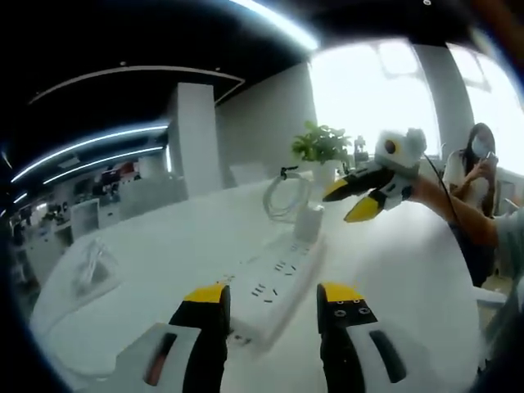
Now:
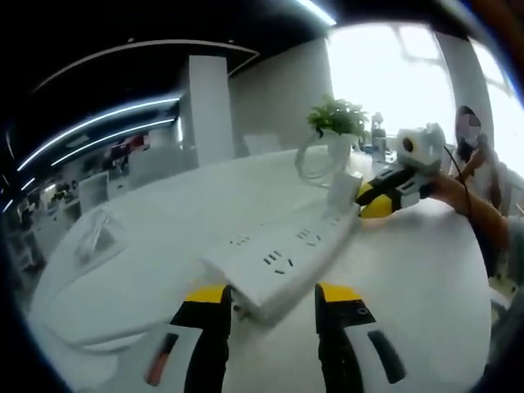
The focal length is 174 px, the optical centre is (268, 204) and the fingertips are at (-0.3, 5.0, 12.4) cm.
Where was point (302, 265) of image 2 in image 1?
[285, 293]
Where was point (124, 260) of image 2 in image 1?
[119, 294]
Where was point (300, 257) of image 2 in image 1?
[281, 286]
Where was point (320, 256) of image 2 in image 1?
[298, 283]
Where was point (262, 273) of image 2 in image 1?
[253, 304]
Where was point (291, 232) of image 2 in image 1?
[270, 265]
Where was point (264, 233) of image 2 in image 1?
[247, 270]
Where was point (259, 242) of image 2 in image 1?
[245, 278]
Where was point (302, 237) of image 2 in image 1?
[279, 269]
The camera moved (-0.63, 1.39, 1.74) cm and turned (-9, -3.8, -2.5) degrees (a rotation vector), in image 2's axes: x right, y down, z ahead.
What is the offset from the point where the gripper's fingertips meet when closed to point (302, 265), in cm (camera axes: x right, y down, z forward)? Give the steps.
Match in image 1: (285, 293)
Lens distortion: too large to triangulate
Estimated depth: about 13.9 cm
Right of the camera: about 2.9 cm
Down from the camera: about 5.2 cm
Offset = (right, down, depth) - fingertips = (2.9, 5.2, 13.9) - (-0.3, 5.0, 12.4) = (3.2, 0.2, 1.5) cm
If I closed now, would that point be between the fingertips? maybe
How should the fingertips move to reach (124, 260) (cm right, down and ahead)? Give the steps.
Match in image 1: (119, 294)
Lens distortion: too large to triangulate
Estimated depth: about 17.0 cm
Right of the camera: about -20.1 cm
Down from the camera: about 7.8 cm
Offset = (right, down, depth) - fingertips = (-20.1, 7.8, 17.0) - (-0.3, 5.0, 12.4) = (-19.8, 2.8, 4.6) cm
If I closed now, would that point be between the fingertips? no
